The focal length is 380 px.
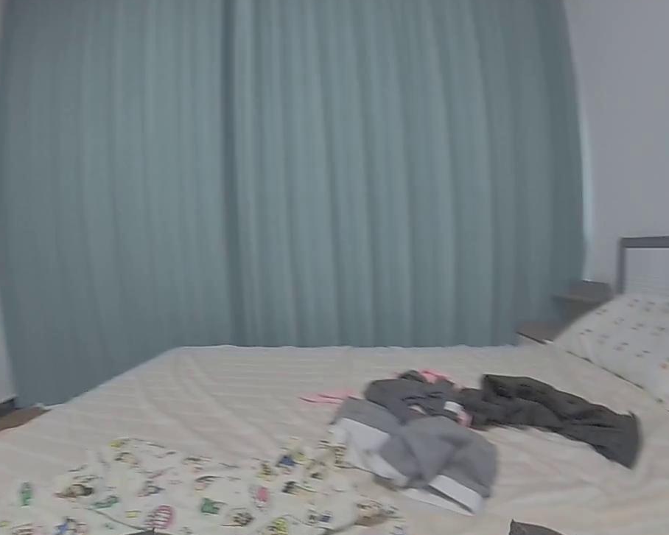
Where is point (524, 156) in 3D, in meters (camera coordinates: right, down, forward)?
(0.927, -0.569, 1.782)

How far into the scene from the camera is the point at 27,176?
73.53 inches

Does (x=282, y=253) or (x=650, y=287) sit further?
(x=282, y=253)

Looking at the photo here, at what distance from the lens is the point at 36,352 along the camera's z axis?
1927mm

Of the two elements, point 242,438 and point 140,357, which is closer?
point 242,438

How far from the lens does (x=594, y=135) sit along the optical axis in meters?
1.657

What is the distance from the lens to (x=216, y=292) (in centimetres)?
185.6

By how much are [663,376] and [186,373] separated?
4.730ft

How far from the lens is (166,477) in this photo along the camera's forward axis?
54.5 centimetres

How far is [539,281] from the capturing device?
6.041 feet

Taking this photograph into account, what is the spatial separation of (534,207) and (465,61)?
0.787 metres

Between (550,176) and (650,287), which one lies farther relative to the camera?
(550,176)

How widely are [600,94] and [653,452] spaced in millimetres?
1694

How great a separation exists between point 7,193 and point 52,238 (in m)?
0.458

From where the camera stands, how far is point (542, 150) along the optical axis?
5.833 feet

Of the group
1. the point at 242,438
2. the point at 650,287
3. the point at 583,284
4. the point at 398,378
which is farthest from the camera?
the point at 583,284

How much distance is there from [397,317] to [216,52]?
160.4 centimetres

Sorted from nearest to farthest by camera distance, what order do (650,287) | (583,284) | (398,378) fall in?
(398,378), (650,287), (583,284)

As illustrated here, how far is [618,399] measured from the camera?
80.0 cm

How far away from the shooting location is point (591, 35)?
5.147 feet

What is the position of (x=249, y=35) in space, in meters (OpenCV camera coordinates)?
(-0.407, -1.167, 1.783)

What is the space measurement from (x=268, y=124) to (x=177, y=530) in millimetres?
1737

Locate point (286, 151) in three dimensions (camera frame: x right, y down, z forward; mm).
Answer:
(-224, -553, 1810)
